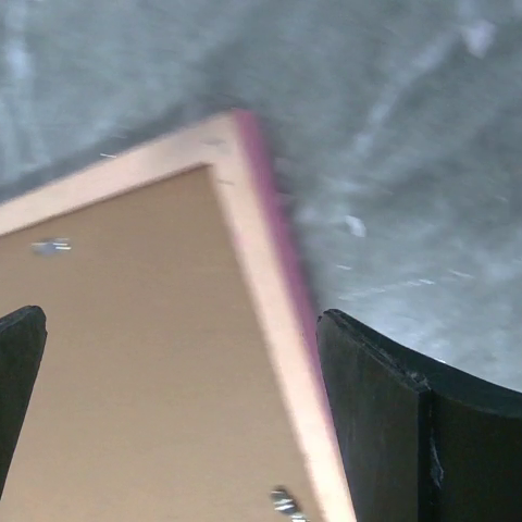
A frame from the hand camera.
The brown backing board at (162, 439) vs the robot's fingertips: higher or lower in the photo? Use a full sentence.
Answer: The brown backing board at (162, 439) is lower in the photo.
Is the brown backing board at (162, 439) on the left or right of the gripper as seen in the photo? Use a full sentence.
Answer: To reach the brown backing board at (162, 439), the hand has to go left.
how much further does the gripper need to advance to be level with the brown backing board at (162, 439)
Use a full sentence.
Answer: The approach-axis offset between the TCP and the brown backing board at (162, 439) is 13 millimetres.
